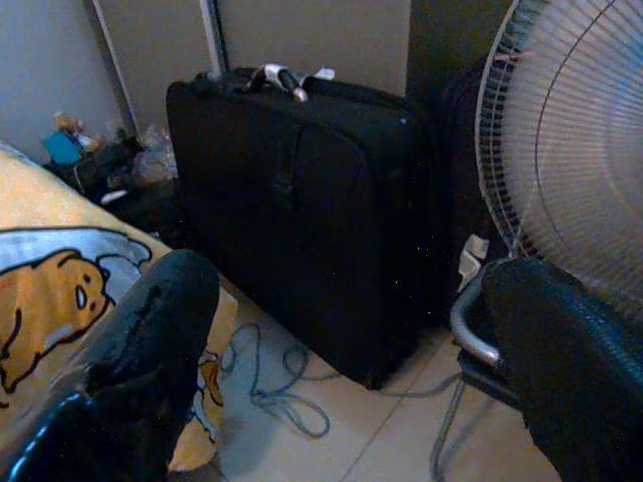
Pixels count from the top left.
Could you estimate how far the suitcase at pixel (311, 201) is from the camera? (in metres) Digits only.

0.676

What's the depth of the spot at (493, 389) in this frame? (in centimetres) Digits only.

44.6

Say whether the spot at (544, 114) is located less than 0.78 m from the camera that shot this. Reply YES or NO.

YES

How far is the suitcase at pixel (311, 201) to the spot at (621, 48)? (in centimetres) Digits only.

44.3

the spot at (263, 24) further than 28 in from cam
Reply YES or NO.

YES

